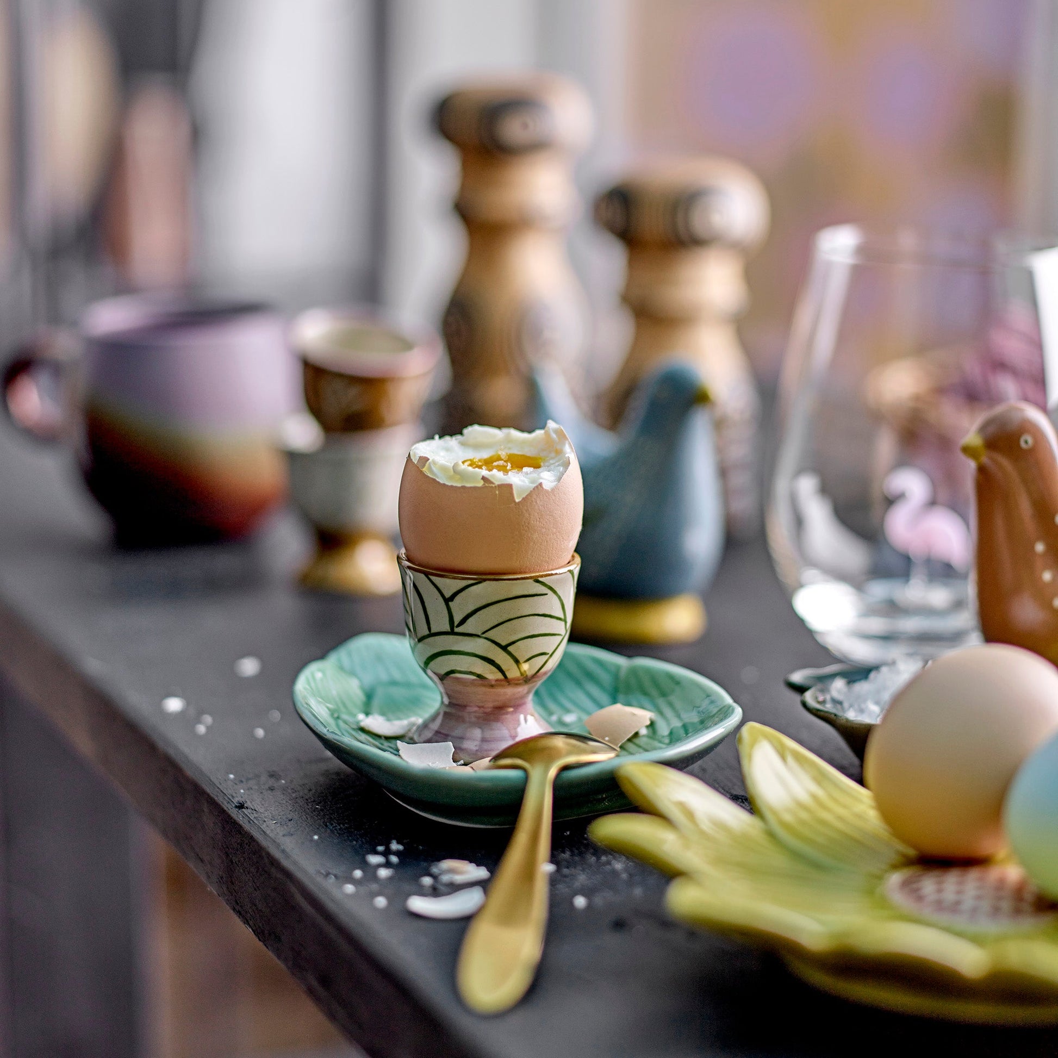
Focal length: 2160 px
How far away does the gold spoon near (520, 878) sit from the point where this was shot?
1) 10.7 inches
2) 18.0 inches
2) 18.0 inches
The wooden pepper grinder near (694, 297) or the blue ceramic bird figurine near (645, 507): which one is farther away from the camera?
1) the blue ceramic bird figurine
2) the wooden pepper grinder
2) the wooden pepper grinder
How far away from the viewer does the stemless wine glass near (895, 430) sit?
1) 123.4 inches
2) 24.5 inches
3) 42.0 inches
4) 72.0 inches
2) 24.5 inches
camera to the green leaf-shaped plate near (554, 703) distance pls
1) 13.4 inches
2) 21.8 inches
2) 21.8 inches
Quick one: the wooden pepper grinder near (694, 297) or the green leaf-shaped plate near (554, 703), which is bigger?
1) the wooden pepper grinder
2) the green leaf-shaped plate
1) the wooden pepper grinder
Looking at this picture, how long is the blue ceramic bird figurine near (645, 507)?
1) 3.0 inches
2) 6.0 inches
1) 3.0 inches
